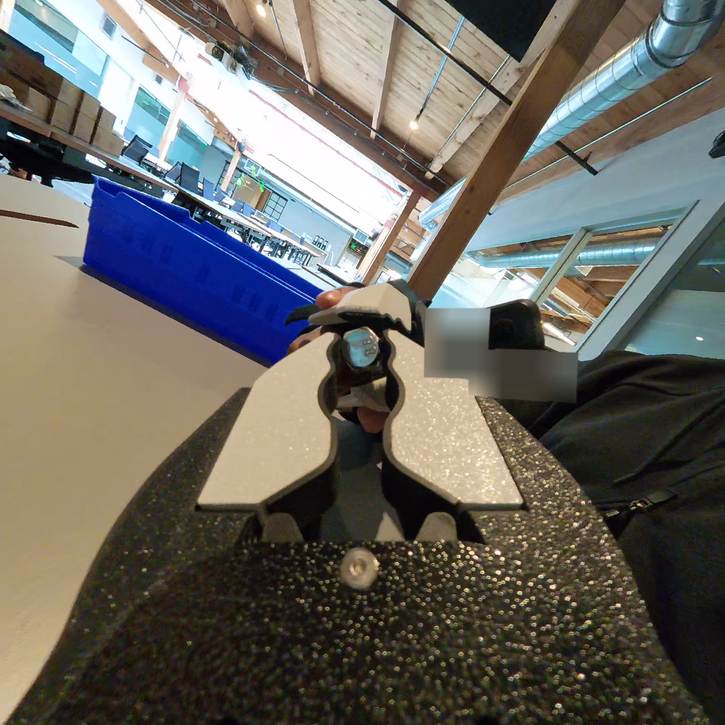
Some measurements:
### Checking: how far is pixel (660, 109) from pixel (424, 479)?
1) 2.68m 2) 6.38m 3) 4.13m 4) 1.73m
3)

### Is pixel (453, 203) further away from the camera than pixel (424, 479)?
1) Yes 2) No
1)

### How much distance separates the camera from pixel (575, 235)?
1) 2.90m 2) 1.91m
1)

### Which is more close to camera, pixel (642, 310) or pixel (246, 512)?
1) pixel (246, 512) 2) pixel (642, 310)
1)

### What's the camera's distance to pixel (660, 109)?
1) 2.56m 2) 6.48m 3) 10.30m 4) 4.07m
1)

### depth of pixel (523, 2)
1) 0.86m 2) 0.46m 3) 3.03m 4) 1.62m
4)

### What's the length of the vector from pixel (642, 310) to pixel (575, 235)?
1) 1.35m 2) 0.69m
1)

